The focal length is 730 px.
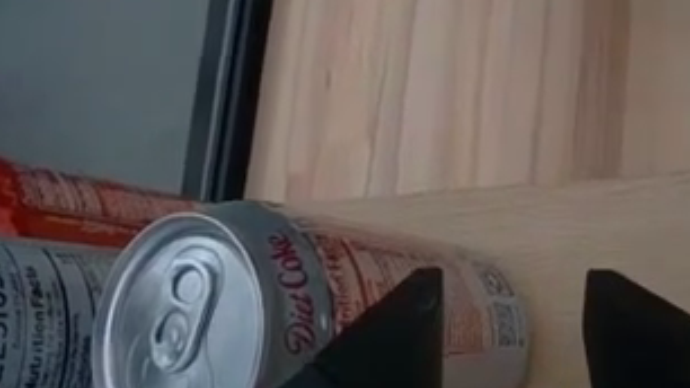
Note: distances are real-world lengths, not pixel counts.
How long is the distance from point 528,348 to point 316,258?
0.107 m

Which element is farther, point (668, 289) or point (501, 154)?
point (501, 154)

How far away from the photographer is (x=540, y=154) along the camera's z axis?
0.399 meters

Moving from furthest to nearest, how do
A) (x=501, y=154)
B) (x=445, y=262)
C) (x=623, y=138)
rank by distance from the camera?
(x=501, y=154) > (x=623, y=138) > (x=445, y=262)

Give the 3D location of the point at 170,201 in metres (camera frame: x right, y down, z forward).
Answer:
(-0.066, 0.003, 0.294)

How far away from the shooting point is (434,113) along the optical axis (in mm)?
448

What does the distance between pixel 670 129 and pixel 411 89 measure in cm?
16.7

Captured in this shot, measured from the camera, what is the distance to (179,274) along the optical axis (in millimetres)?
164

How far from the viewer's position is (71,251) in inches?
7.50

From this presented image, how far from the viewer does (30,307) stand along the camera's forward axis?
16.8 cm

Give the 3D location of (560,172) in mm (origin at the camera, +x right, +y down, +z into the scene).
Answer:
(118, -12, 389)

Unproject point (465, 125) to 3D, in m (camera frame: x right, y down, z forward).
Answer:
(0.073, -0.041, 0.433)

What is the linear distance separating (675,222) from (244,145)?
36.0cm

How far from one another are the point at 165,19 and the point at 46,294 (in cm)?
200.8

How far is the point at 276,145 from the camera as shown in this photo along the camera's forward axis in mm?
523

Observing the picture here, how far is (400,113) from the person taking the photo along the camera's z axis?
464 millimetres

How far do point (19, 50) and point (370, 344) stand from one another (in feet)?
8.720

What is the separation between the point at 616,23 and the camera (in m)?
0.384

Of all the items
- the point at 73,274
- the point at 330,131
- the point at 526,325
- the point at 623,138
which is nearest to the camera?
the point at 73,274

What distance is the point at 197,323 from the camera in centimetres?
15.8

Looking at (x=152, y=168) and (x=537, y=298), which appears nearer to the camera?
(x=537, y=298)

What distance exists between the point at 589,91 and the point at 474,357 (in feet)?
0.739

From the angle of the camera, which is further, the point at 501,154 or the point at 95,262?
the point at 501,154
